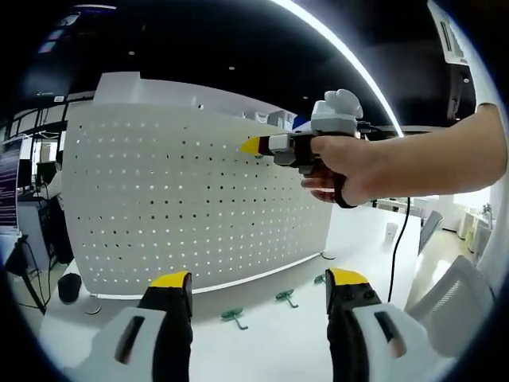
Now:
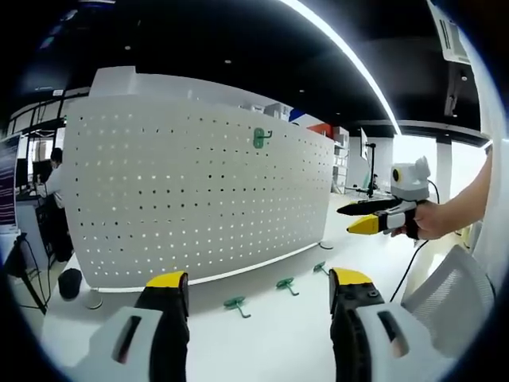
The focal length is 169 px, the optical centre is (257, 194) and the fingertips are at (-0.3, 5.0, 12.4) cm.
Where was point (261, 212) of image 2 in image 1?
[261, 224]
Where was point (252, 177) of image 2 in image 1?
[253, 187]
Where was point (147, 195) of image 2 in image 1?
[148, 205]
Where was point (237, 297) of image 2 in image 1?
[235, 309]
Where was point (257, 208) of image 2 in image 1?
[257, 220]
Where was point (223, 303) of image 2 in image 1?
[221, 315]
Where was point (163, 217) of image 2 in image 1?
[163, 227]
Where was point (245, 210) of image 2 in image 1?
[245, 221]
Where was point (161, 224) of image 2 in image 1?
[161, 234]
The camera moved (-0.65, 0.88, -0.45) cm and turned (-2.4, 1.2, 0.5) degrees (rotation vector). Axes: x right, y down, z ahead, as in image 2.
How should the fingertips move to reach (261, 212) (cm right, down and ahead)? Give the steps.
In image 1: (261, 224)
Lens distortion: small
Without the rotation = (261, 224) rotated by (2.4, -1.2, -0.5) degrees = (258, 217)
Parallax in y = 217 - 212 = 5 px, too small to triangulate
Depth by eye: about 38.6 cm
Right of the camera = (x - centre x) * depth / focal length = (261 - 257) * 38.6 / 169 = 0.9 cm
Down from the camera = (y - centre y) * depth / focal length = (212 - 194) * 38.6 / 169 = 4.1 cm
From the fingertips = (right, down, depth) - fingertips = (0.9, 4.1, 38.6) - (-0.3, 5.0, 12.4) = (1.2, -0.9, 26.2) cm
If I closed now, would that point be between the fingertips? no
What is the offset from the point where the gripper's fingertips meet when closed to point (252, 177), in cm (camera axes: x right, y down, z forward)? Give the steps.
In image 1: (253, 187)
Lens distortion: small
Without the rotation = (253, 187) rotated by (2.4, -1.2, -0.5) degrees = (249, 180)
Parallax in x = 249 - 252 = -3 px, too small to triangulate
Depth by eye: about 35.6 cm
Right of the camera = (x - centre x) * depth / focal length = (252 - 257) * 35.6 / 169 = -1.1 cm
Down from the camera = (y - centre y) * depth / focal length = (177 - 194) * 35.6 / 169 = -3.6 cm
From the fingertips = (right, down, depth) - fingertips = (-1.1, -3.6, 35.6) - (-0.3, 5.0, 12.4) = (-0.8, -8.6, 23.2) cm
If I closed now, would that point be between the fingertips? no
